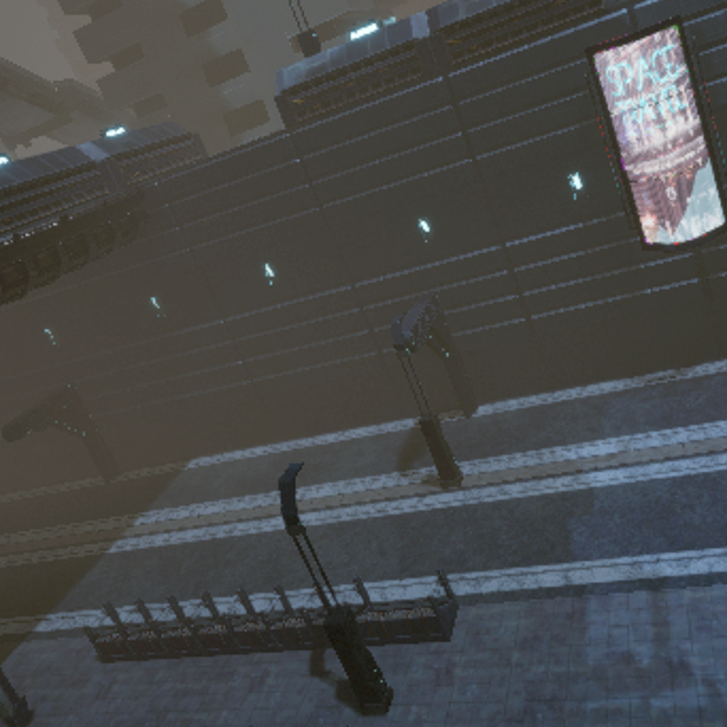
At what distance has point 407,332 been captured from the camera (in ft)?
71.1

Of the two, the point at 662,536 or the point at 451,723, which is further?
the point at 662,536

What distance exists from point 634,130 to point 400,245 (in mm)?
8940

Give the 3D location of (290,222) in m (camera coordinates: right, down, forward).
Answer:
(-2.66, -5.36, 25.09)

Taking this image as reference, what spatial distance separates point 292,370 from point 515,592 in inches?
548

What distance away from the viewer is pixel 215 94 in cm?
3882

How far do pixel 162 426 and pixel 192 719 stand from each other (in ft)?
52.5

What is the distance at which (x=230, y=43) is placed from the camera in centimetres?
3711

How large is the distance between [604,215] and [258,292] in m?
13.6

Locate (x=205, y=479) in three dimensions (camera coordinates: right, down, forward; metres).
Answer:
(-6.41, 4.51, 30.20)

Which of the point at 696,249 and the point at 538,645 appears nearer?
the point at 538,645

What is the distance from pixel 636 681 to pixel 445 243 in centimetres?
1443

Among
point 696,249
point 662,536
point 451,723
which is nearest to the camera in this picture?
point 451,723

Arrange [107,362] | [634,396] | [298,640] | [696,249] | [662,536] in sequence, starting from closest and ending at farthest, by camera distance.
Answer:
[662,536], [298,640], [696,249], [634,396], [107,362]

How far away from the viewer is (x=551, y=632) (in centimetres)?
1586

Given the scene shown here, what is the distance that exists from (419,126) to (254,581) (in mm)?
15200

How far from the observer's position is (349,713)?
54.0ft

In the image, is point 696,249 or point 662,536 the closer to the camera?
point 662,536

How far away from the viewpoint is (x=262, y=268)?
26.7 metres

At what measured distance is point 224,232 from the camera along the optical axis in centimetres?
2626

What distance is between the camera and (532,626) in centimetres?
1625

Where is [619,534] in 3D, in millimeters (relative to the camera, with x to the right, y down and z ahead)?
(6512, 4191, 17450)

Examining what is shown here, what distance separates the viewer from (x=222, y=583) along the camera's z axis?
22.9 m
